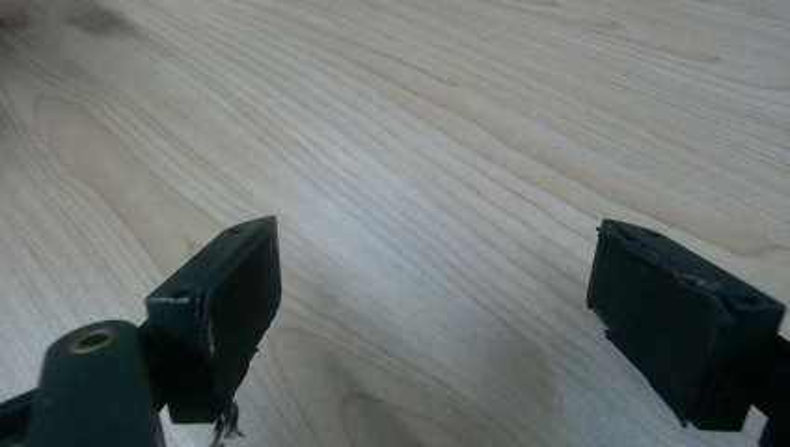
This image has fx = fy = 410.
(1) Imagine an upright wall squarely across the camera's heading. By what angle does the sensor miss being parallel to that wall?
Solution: Approximately 55 deg.
